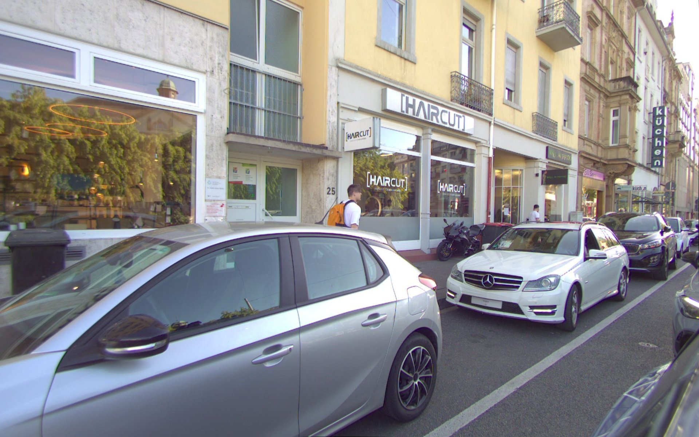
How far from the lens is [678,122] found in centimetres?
3963

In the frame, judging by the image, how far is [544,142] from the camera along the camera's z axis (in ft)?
50.0

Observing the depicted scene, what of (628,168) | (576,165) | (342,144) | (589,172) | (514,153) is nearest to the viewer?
(342,144)

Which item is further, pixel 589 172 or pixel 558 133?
pixel 589 172

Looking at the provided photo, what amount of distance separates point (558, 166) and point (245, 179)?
13218 mm

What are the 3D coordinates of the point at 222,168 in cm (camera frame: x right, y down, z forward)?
(-211, -76, 624)

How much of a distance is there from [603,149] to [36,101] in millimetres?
24645

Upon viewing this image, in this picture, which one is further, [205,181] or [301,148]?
[301,148]

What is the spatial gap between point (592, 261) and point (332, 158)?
497 centimetres

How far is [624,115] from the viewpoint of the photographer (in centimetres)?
2064

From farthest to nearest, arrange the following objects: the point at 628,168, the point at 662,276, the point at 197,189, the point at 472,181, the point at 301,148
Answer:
the point at 628,168
the point at 472,181
the point at 662,276
the point at 301,148
the point at 197,189

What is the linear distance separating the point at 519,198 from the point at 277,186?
1225 centimetres

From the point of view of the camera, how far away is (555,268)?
15.9ft

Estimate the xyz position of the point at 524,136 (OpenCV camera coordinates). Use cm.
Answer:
(697, -288, 1398)

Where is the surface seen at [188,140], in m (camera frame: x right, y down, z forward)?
(-2.98, -1.36, 6.85)

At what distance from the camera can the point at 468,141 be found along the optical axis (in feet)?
38.5

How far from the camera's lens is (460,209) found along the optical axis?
45.3ft

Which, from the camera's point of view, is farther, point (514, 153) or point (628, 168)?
point (628, 168)

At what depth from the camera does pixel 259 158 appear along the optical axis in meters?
7.62

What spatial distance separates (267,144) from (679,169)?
51.0 meters

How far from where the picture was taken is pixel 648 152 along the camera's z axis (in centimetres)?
2907

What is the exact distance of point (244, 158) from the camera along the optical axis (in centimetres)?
741

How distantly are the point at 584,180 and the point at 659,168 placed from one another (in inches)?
774
